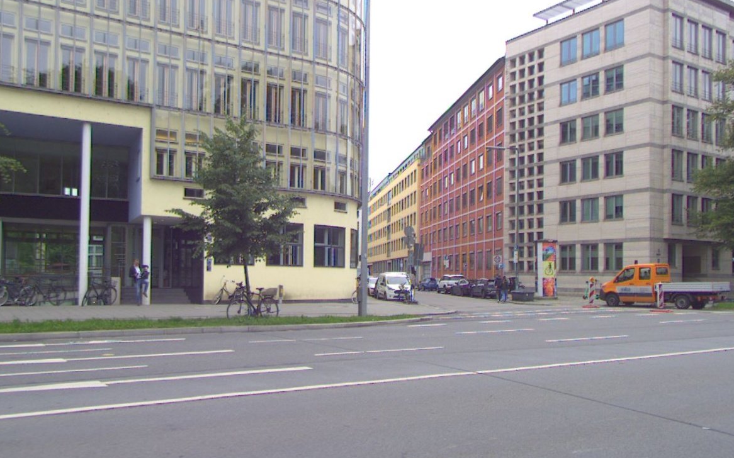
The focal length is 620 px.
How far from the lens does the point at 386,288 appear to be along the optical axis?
38.8 meters

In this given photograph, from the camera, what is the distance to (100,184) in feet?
98.4

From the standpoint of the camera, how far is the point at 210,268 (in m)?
25.9

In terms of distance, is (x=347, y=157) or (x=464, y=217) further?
(x=464, y=217)

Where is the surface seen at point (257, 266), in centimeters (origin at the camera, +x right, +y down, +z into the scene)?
(-495, 162, 2726)

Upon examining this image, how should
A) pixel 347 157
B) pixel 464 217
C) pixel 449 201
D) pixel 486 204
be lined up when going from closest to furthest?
pixel 347 157 < pixel 486 204 < pixel 464 217 < pixel 449 201

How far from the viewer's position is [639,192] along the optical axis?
1796 inches

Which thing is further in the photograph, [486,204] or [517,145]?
[486,204]

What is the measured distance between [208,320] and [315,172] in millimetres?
14968

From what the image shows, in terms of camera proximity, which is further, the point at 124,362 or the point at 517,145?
the point at 517,145

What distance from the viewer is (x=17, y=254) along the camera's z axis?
90.4 feet

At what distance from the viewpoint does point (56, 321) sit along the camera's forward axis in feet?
44.5

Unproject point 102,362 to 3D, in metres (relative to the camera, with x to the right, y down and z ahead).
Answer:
(-3.67, 1.78, 8.21)

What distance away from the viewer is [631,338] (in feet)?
44.6

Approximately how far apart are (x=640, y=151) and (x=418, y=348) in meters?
39.7

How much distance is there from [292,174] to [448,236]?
40556mm

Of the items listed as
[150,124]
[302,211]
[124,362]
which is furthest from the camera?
[302,211]

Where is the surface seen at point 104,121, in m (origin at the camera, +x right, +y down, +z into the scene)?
(-10.66, -4.24, 24.41)

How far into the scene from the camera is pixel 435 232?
7882cm

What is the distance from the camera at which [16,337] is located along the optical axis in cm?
1137

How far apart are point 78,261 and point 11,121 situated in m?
6.68

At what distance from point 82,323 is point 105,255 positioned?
14985 mm

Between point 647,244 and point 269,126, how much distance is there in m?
29.8
